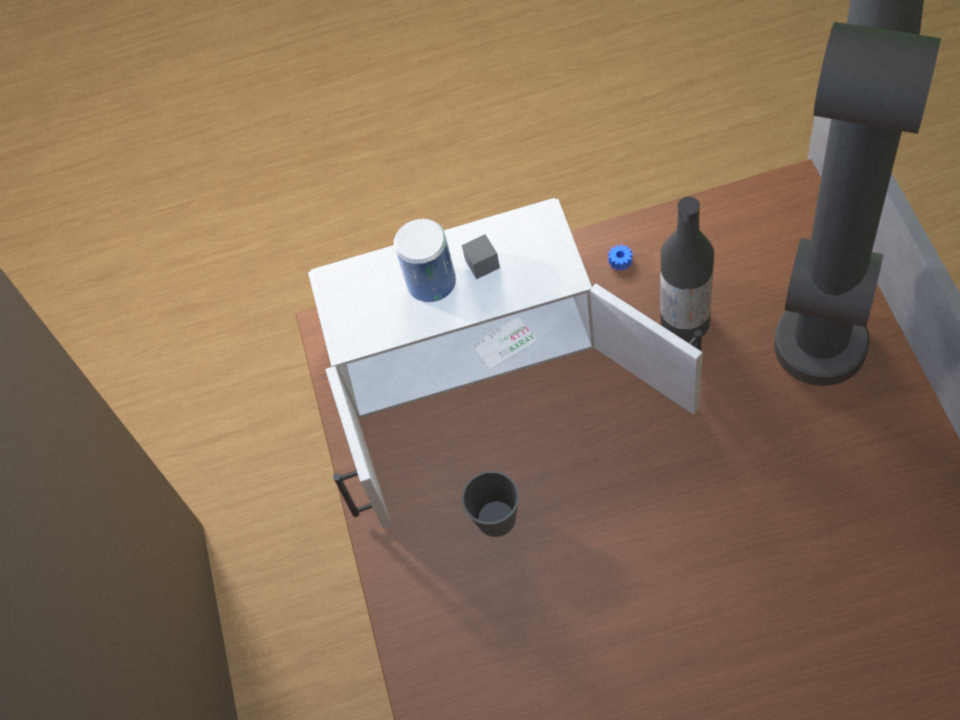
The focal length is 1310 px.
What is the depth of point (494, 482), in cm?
186.5
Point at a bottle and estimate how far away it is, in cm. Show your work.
Pixel: (686, 275)
Edges: (660, 269), (713, 269)
Span in the image = 713 − 660 = 53 px
Actual span ≈ 7.4 cm
Depth = focal length × actual span / span in the image = 1310 × 7.4 / 53 = 182.9 cm
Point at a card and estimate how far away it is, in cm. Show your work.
Pixel: (504, 342)
Edges: (481, 356), (527, 329)
Span in the image = √((527 − 481)² + (356 − 329)²) = 53 px
Actual span ≈ 8.3 cm
Depth = focal length × actual span / span in the image = 1310 × 8.3 / 53 = 205.2 cm
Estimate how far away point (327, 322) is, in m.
1.895
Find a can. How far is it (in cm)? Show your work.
Pixel: (425, 260)
Edges: (414, 221), (437, 300)
Span in the image = √((437 − 414)² + (300 − 221)²) = 82 px
Actual span ≈ 12.1 cm
Depth = focal length × actual span / span in the image = 1310 × 12.1 / 82 = 193.3 cm
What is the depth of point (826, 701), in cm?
171.3
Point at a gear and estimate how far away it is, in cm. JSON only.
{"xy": [621, 261], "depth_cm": 206.5}
